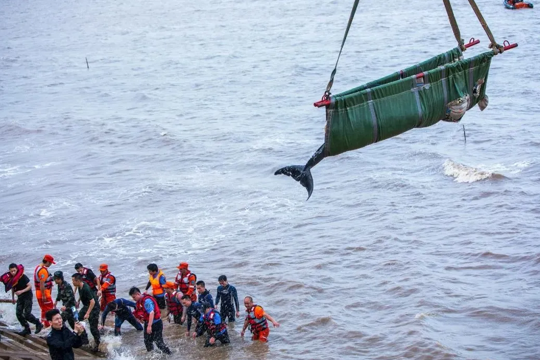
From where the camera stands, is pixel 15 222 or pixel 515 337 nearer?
pixel 515 337

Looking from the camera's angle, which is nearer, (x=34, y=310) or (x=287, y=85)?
(x=34, y=310)

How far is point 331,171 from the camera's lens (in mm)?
25849

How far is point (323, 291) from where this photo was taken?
15706mm

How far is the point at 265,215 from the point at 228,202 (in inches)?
76.2

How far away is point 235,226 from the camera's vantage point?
20431 mm

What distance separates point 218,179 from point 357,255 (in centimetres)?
895

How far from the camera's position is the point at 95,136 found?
108 ft

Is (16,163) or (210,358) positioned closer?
(210,358)

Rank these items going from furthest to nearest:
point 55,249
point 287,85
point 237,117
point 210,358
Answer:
1. point 287,85
2. point 237,117
3. point 55,249
4. point 210,358

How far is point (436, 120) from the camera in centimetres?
1042

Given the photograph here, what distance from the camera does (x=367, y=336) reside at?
13478 mm

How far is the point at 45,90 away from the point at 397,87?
4056 cm

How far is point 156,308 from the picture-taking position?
1160 cm

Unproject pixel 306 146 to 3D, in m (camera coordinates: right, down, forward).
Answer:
(1.52, -1.43, 29.27)

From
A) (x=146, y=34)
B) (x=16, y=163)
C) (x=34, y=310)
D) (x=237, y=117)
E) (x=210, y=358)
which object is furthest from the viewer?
(x=146, y=34)

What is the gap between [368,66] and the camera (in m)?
45.9

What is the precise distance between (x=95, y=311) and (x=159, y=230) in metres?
8.69

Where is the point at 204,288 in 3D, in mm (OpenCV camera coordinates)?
(-1220, 2019, 12847)

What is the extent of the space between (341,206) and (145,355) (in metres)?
10.7

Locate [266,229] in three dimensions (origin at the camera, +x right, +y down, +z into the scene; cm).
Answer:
(-11, 143, 2004)

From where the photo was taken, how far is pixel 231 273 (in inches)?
671

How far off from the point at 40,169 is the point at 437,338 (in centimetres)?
1947
